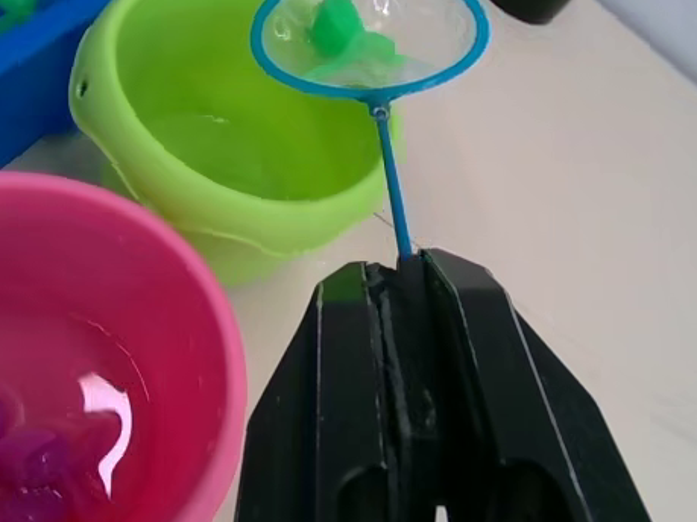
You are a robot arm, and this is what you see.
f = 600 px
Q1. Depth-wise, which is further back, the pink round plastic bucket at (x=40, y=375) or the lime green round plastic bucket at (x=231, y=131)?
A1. the lime green round plastic bucket

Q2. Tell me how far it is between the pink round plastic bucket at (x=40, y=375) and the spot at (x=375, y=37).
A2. about 159mm

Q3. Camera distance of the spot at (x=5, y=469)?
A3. about 187mm

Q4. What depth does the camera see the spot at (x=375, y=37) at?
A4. about 185mm

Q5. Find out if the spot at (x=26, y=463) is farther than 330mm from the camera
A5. no

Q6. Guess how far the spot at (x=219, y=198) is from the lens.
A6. about 181mm

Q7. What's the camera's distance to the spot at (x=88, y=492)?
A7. about 198mm

